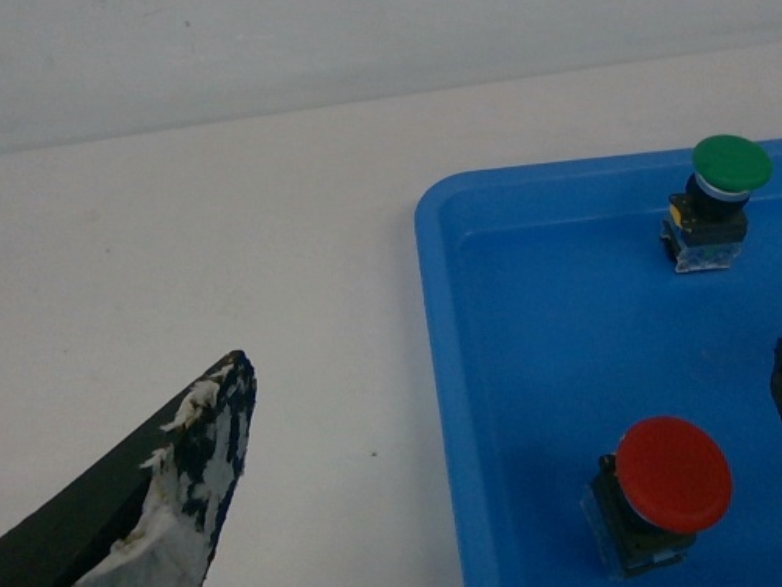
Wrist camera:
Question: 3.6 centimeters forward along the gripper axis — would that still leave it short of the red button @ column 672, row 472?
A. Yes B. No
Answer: A

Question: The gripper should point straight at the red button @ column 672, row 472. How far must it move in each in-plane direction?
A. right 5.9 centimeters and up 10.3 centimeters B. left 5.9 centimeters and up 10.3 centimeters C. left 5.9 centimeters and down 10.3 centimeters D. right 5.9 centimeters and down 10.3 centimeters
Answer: D

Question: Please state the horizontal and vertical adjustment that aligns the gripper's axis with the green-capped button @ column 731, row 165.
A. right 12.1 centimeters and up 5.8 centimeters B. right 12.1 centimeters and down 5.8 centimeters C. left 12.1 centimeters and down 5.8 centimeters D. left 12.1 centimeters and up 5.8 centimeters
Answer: B

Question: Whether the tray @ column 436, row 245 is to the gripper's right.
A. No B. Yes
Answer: A

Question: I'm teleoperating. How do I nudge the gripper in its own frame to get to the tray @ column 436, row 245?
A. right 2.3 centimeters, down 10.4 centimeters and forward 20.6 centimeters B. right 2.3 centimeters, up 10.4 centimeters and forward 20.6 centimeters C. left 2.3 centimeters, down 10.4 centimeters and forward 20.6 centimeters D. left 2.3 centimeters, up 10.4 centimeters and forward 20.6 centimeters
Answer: C

